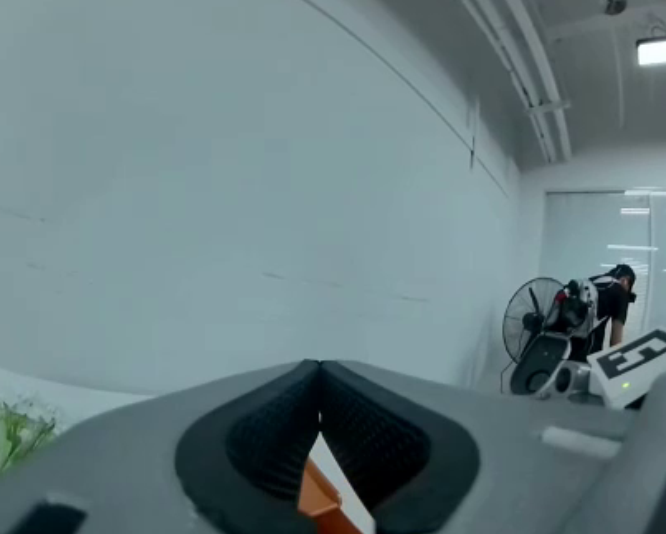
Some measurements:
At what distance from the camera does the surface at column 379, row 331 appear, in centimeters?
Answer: 111.0 centimeters
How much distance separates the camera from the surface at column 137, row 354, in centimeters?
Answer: 56.7 centimeters
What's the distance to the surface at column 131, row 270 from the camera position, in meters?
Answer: 0.537 meters
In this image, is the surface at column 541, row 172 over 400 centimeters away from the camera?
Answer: No
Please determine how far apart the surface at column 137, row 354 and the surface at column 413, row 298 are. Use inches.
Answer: 45.7 inches
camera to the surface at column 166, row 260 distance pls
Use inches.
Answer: 23.2 inches
